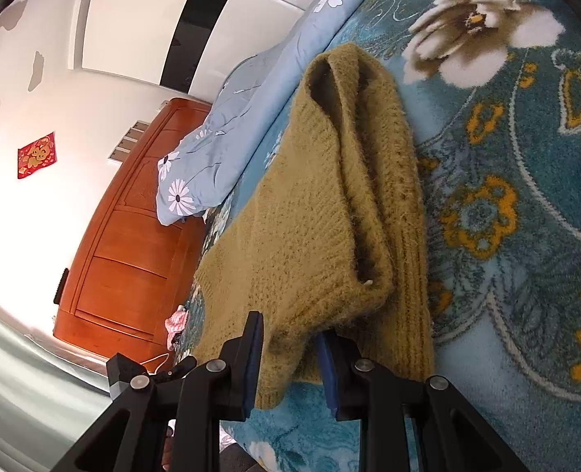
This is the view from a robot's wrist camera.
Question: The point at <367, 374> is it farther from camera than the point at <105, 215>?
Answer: no

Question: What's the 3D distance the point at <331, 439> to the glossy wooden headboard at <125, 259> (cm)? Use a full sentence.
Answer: distance from the point at <331, 439> to the glossy wooden headboard at <125, 259> is roughly 113.3 cm

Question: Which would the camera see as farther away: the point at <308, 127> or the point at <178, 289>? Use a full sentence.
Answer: Of the point at <308, 127> and the point at <178, 289>, the more distant from the viewpoint is the point at <178, 289>.

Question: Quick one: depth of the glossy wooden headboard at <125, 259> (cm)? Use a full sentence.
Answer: The glossy wooden headboard at <125, 259> has a depth from the camera of 94.4 cm.

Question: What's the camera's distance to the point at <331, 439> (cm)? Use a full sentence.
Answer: The range from the camera to the point at <331, 439> is 10.8 cm.

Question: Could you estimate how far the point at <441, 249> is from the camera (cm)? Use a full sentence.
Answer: In camera coordinates, the point at <441, 249> has a depth of 9.7 cm.

